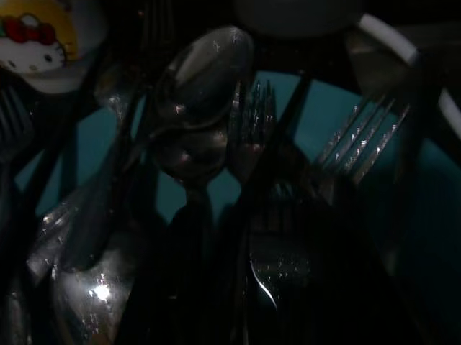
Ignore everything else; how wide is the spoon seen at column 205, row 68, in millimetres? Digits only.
41
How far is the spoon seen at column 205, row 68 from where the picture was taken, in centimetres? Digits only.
15.1
